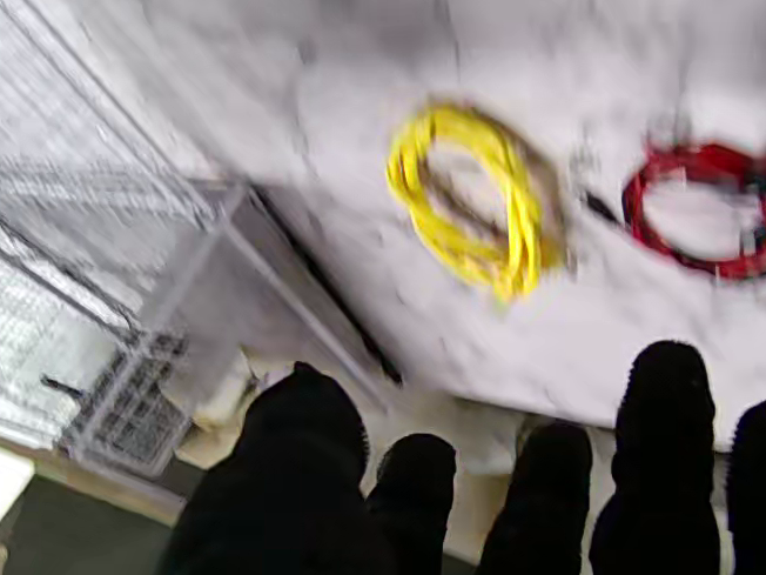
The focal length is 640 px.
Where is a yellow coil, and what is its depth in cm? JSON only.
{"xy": [503, 266], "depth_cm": 32.0}
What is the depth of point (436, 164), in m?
0.298
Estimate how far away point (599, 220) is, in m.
0.293
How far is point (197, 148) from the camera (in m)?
0.357
